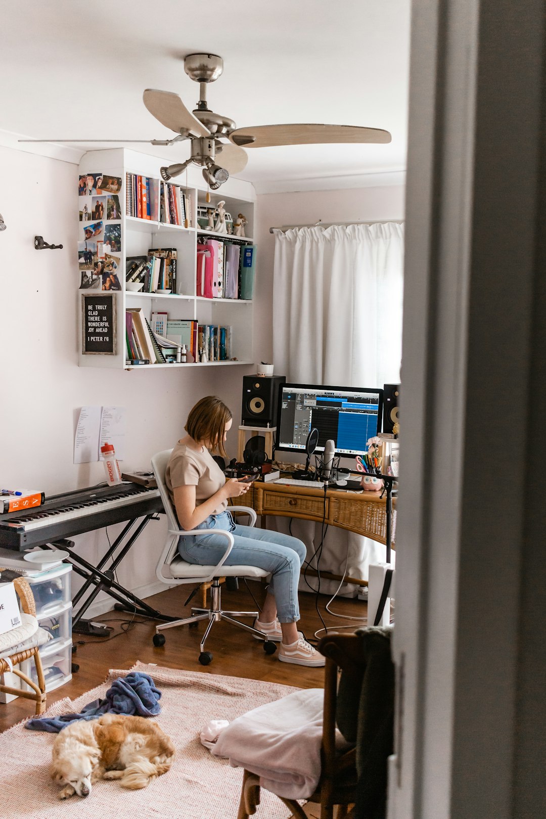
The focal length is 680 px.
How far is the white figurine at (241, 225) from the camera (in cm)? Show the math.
Edge pixels: (241, 213), (237, 236)
Physical size across the view ≈ 14.7 cm
Size in the image = √((241 - 237)² + (236 - 213)²) = 23 px
Distance from the camera = focal length × physical size / size in the image = 680 × 14.7 / 23 = 434.6 cm
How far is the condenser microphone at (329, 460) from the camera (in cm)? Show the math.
Edge pixels: (331, 439), (325, 480)
Physical size across the view ≈ 23.6 cm
Size in the image = √((331 - 325)² + (480 - 439)²) = 41 px
Distance from the camera = focal length × physical size / size in the image = 680 × 23.6 / 41 = 391.4 cm
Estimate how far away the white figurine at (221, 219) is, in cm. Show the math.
Edge pixels: (220, 200), (223, 233)
Physical size across the view ≈ 20.3 cm
Size in the image = √((223 - 220)² + (233 - 200)²) = 33 px
Distance from the camera = focal length × physical size / size in the image = 680 × 20.3 / 33 = 418.3 cm
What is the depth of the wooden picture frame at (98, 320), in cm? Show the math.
Edge pixels: (99, 293), (98, 354)
Physical size across the view ≈ 31.3 cm
Size in the image = √((99 - 98)² + (354 - 293)²) = 61 px
Distance from the camera = focal length × physical size / size in the image = 680 × 31.3 / 61 = 348.9 cm
